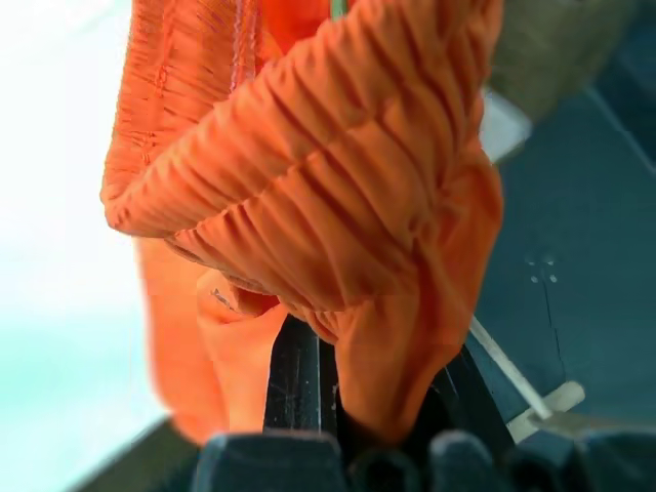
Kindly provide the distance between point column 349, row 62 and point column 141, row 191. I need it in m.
0.040 metres.
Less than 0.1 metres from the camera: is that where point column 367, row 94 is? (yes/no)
Yes.
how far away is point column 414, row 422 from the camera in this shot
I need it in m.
0.062 metres.
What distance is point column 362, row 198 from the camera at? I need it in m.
0.063 metres.
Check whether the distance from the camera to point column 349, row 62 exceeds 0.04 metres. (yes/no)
Yes.
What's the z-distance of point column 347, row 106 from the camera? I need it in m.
0.065 metres.
